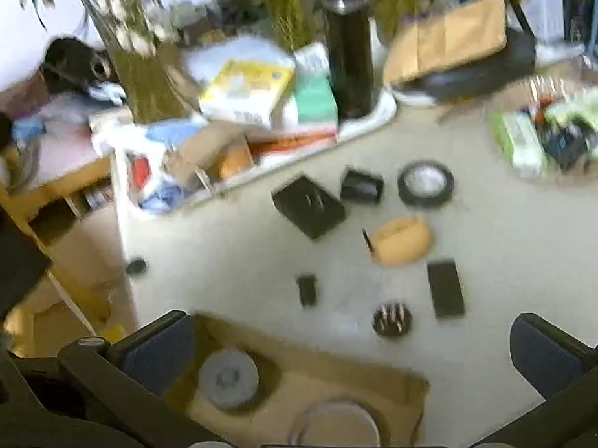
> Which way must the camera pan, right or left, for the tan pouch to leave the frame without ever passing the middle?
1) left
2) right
1
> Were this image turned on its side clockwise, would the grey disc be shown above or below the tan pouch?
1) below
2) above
2
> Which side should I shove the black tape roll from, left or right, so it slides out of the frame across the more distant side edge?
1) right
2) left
1
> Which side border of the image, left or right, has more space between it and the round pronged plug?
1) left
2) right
1
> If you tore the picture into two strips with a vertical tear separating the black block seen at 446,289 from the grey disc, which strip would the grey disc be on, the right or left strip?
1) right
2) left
2
